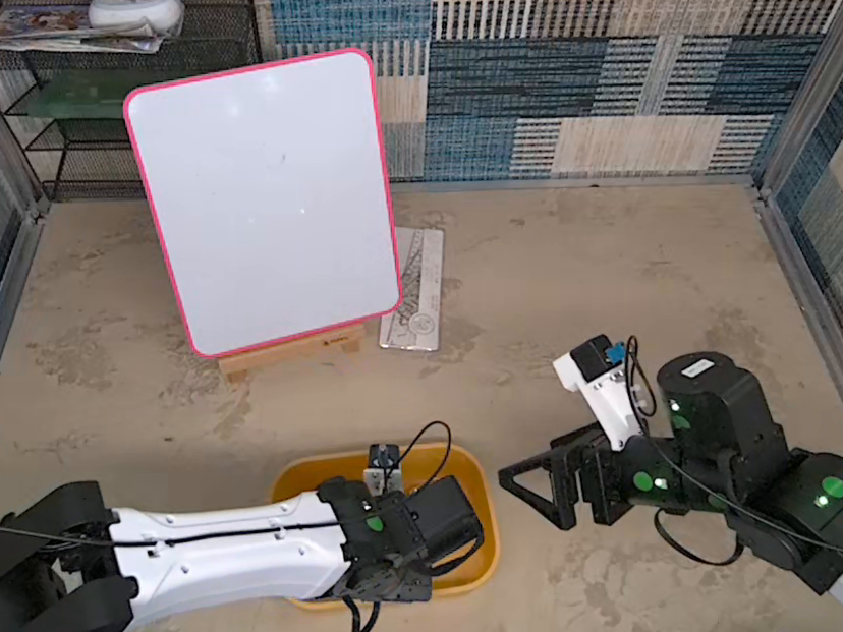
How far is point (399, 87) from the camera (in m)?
1.13
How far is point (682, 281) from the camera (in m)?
1.12
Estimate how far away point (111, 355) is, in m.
1.04
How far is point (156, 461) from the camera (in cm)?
94.4
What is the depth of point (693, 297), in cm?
109.9
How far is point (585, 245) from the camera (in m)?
1.17
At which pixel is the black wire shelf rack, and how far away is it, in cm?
(61, 53), 81.5 cm
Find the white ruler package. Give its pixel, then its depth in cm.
(413, 324), 105.6 cm
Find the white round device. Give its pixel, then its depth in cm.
(149, 7), 90.1 cm
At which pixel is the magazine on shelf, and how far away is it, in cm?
(19, 30), 92.5 cm
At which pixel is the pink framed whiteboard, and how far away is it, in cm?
(279, 171), 89.4 cm
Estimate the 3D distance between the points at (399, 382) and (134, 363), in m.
0.36
